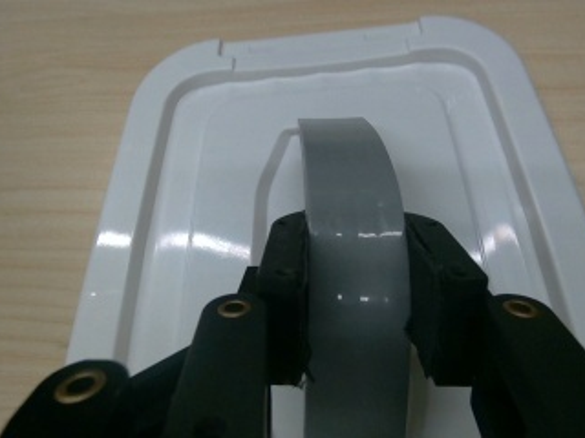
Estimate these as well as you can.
Tell me how far into the scene the white box lid at (170, 183) sits, measured from the camera. Measure in mm. Digits only. 179
How far away from the viewer does the grey arched handle at (353, 227) sit (mm)? Digits only. 96
What's the z-distance of pixel (128, 93) from the camera (mm)? Digits only. 205
Estimate how far from the lens pixel (395, 260) is. Measure in mm. Digits only. 92
Estimate the distance between the camera and pixel (169, 181). Measure in mm. Digits only. 179
Camera distance of pixel (344, 263) (mm)? Digits only. 92
Camera-to-pixel (159, 398) range (mm)? Digits only. 65
